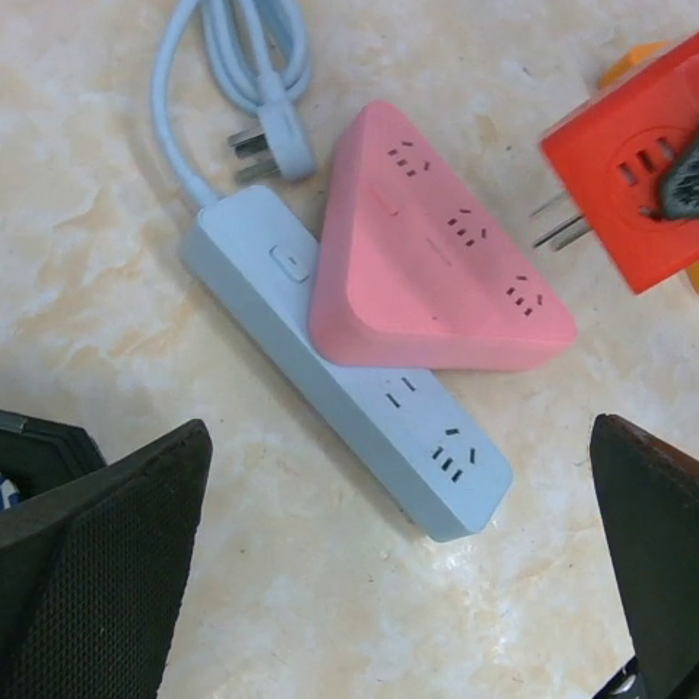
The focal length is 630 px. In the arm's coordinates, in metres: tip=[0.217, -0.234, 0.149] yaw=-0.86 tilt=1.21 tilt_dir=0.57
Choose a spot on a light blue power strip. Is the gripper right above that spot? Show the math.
Light blue power strip: pixel (391, 410)
Spot straight below the gripper: (290, 487)
Offset right in the image ≈ 0.033 m
Offset up in the image ≈ 0.029 m
Image right, in the arm's axes = (cos(yaw), sin(yaw)) = (cos(-0.86), sin(-0.86)) = (0.652, -0.758)
Image up, in the arm's axes = (-sin(yaw), cos(yaw)) = (0.758, 0.652)
Move = offset right × image right + offset up × image up = 0.033 × (0.652, -0.758) + 0.029 × (0.758, 0.652) = (0.043, -0.006) m
Goal = tip + move = (0.217, -0.234) + (0.043, -0.006) = (0.260, -0.240) m
Distance to move = √(0.043² + (-0.006)²) = 0.043 m
Lined up (within 0.02 m)? 0.043 ≥ 0.02, so no
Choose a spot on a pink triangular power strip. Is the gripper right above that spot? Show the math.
Pink triangular power strip: pixel (434, 298)
Spot straight below the gripper: (290, 487)
Offset right in the image ≈ 0.043 m
Offset up in the image ≈ 0.073 m
Image right, in the arm's axes = (cos(yaw), sin(yaw)) = (cos(-0.86), sin(-0.86)) = (0.652, -0.758)
Image up, in the arm's axes = (-sin(yaw), cos(yaw)) = (0.758, 0.652)
Move = offset right × image right + offset up × image up = 0.043 × (0.652, -0.758) + 0.073 × (0.758, 0.652) = (0.083, 0.015) m
Goal = tip + move = (0.217, -0.234) + (0.083, 0.015) = (0.300, -0.219) m
Distance to move = √(0.083² + 0.015²) = 0.084 m
Lined up (within 0.02 m)? 0.084 ≥ 0.02, so no
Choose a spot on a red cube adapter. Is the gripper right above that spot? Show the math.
Red cube adapter: pixel (610, 148)
Spot straight below the gripper: (290, 487)
Offset right in the image ≈ 0.061 m
Offset up in the image ≈ 0.088 m
Image right, in the arm's axes = (cos(yaw), sin(yaw)) = (cos(-0.86), sin(-0.86)) = (0.652, -0.758)
Image up, in the arm's axes = (-sin(yaw), cos(yaw)) = (0.758, 0.652)
Move = offset right × image right + offset up × image up = 0.061 × (0.652, -0.758) + 0.088 × (0.758, 0.652) = (0.106, 0.011) m
Goal = tip + move = (0.217, -0.234) + (0.106, 0.011) = (0.323, -0.223) m
Distance to move = √(0.106² + 0.011²) = 0.107 m
Lined up (within 0.02 m)? 0.107 ≥ 0.02, so no
